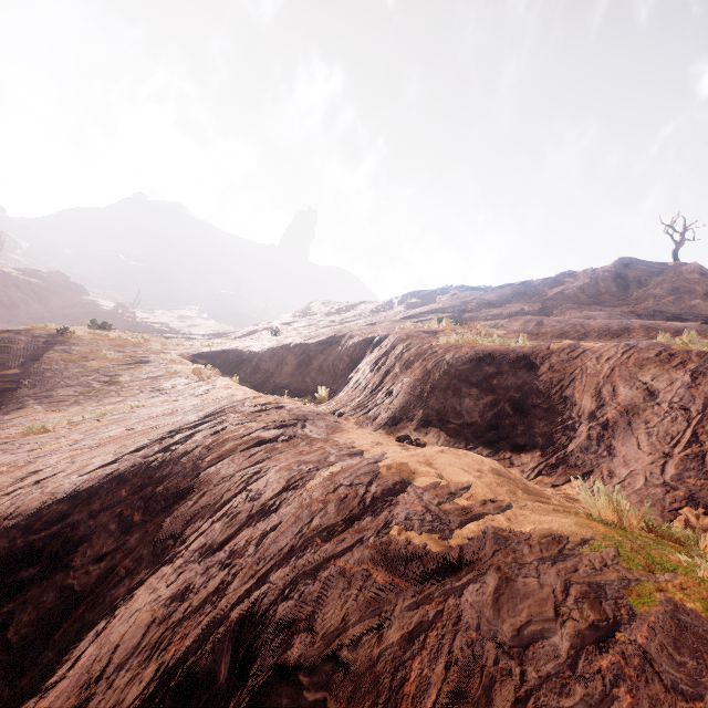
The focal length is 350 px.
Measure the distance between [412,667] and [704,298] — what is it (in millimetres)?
28983

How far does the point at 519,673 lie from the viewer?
5.69 ft

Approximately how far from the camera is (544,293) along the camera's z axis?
90.2ft

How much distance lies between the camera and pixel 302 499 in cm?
308

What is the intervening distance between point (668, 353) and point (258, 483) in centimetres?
751

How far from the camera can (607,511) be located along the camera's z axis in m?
2.90

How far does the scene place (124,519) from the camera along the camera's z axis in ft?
13.1

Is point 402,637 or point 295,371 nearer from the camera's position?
point 402,637

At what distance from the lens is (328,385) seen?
13.6 m

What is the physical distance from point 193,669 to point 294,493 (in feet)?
4.26

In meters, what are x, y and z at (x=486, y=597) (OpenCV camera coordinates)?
(0.77, 1.43, 2.07)

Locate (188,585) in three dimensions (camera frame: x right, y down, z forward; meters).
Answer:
(-1.31, 1.84, 2.81)

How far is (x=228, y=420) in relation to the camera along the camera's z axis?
5.46 meters

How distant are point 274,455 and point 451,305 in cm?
2466

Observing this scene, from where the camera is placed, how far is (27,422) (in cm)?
905

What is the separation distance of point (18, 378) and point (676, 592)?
16256 millimetres

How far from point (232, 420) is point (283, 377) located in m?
9.64

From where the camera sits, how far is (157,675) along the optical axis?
2.30 m

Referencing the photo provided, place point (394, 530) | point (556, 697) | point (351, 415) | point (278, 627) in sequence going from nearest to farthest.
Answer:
point (556, 697) < point (278, 627) < point (394, 530) < point (351, 415)

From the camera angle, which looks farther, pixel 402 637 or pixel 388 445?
pixel 388 445

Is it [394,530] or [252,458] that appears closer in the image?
[394,530]

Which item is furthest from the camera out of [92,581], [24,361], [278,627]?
[24,361]

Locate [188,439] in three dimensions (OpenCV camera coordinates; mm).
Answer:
(-2318, 1201, 4961)
